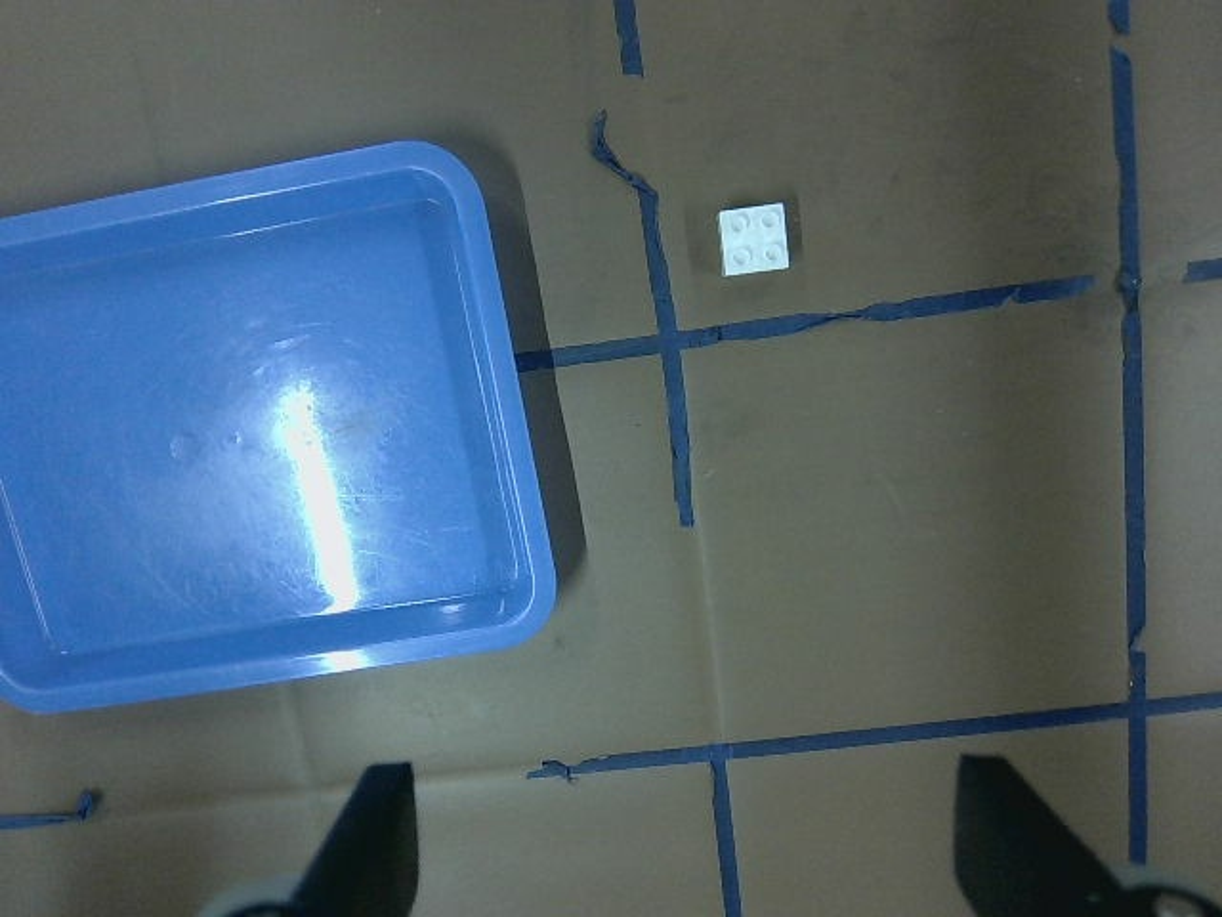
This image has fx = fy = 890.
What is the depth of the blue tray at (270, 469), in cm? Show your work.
True size ≈ 26.3 cm
Edges: (207, 180), (283, 678)
Size in the image = √((283 − 207)² + (678 − 180)²) = 504 px
Depth = focal length × true size ÷ size in the image = 890 × 26.3 ÷ 504 = 46.4 cm
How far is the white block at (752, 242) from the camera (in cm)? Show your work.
True size ≈ 3.1 cm
Edges: (749, 207), (756, 272)
Size in the image = √((756 − 749)² + (272 − 207)²) = 65 px
Depth = focal length × true size ÷ size in the image = 890 × 3.1 ÷ 65 = 42.4 cm
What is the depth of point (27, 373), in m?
0.489
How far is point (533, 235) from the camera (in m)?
0.460
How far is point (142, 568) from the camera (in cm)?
50.9
